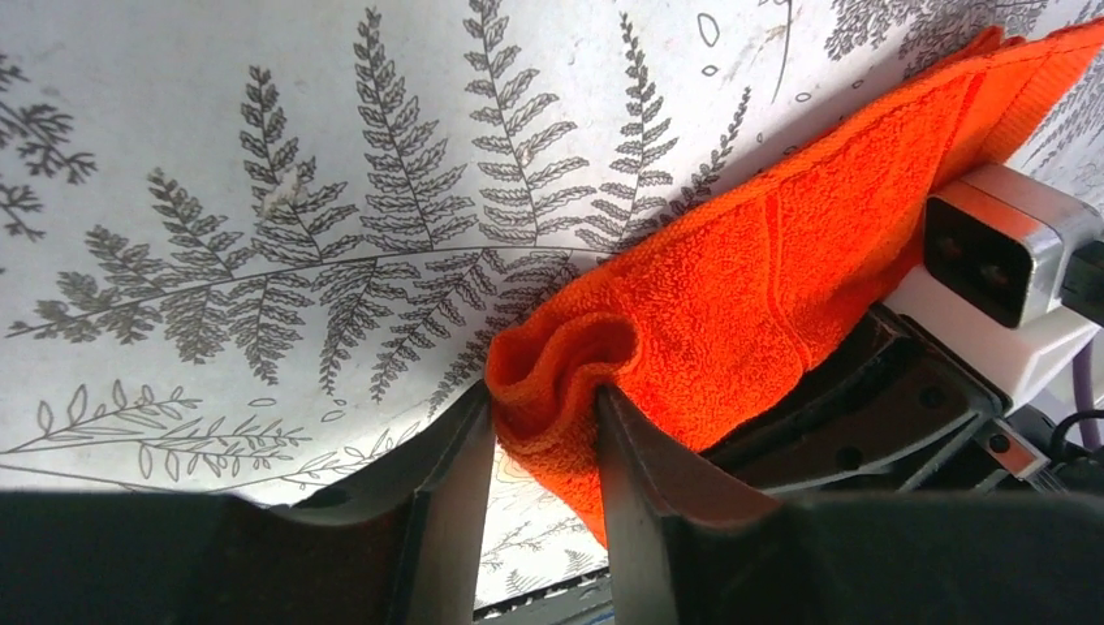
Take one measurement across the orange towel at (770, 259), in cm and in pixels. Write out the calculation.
Real size ≈ 18.4 cm
Opposite edges: (521, 464), (1037, 41)
Apparent size = √((1037 − 521)² + (464 − 41)²) = 667 px
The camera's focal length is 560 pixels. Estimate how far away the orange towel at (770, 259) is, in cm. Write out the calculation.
Depth = focal length × real size / apparent size = 560 × 18.4 / 667 = 15.4 cm
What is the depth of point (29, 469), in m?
0.098
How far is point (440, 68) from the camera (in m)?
0.090
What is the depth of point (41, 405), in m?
0.091
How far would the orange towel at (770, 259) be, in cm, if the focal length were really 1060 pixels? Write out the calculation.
Depth = focal length × real size / apparent size = 1060 × 18.4 / 667 = 29.2 cm
